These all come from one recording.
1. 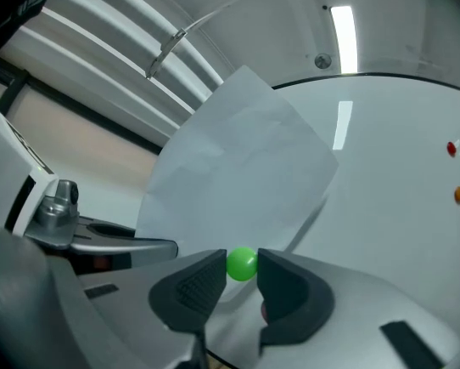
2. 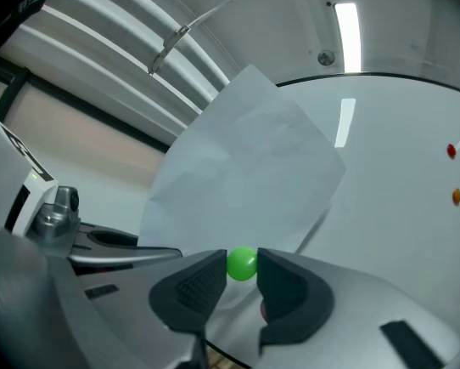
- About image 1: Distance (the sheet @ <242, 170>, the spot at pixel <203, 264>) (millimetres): 114
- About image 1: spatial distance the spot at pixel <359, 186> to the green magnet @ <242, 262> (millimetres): 251
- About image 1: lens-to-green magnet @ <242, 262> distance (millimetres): 102
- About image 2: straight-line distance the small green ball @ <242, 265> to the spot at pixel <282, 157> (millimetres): 135
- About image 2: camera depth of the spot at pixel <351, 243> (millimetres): 163
